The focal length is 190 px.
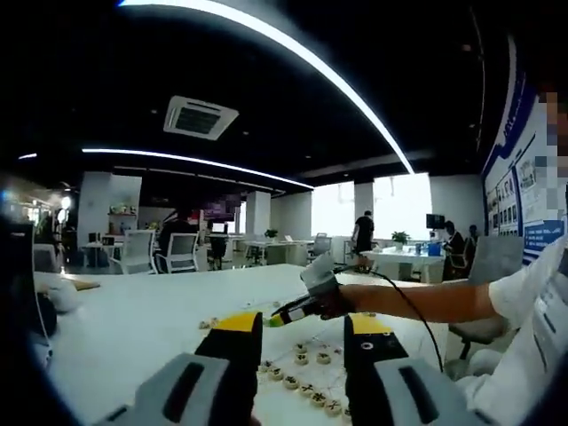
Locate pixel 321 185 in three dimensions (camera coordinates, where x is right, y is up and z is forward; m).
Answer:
(0.809, 1.447, 6.031)

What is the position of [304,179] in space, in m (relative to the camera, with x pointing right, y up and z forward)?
(0.242, 1.568, 5.723)

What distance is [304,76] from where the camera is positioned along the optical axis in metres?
1.620

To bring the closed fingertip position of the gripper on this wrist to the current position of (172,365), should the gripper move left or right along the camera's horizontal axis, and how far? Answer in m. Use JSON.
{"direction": "left", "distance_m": 0.047}

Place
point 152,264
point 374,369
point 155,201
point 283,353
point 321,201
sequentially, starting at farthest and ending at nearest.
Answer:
point 321,201 → point 155,201 → point 152,264 → point 283,353 → point 374,369

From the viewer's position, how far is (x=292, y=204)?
6583mm

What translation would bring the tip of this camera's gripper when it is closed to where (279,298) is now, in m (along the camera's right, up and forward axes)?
(-0.066, -0.211, 0.556)

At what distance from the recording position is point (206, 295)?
64.3 cm

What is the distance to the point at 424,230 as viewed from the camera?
152.03 inches

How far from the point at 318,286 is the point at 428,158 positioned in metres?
4.446

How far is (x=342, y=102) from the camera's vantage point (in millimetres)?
2124

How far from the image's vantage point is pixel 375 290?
14.05 inches

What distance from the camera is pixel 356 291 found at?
0.367 m

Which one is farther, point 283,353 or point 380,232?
point 380,232

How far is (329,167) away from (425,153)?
2.544 meters

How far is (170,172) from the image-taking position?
436.5 cm

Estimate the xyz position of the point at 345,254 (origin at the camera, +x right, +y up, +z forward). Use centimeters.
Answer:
(134.2, -67.2, 505.3)

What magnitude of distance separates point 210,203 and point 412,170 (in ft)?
14.877

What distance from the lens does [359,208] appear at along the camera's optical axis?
5.150 metres

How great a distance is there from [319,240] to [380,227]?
1.680 m

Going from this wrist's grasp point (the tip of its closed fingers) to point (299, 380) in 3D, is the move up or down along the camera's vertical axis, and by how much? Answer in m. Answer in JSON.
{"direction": "down", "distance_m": 0.207}

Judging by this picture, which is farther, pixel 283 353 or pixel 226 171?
pixel 226 171

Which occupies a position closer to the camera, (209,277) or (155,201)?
(209,277)

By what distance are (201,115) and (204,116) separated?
0.176 ft

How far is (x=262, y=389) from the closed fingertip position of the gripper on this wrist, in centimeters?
23.2

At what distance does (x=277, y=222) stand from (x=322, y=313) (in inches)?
263.39

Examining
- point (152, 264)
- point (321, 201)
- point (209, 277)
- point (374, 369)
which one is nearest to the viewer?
point (374, 369)
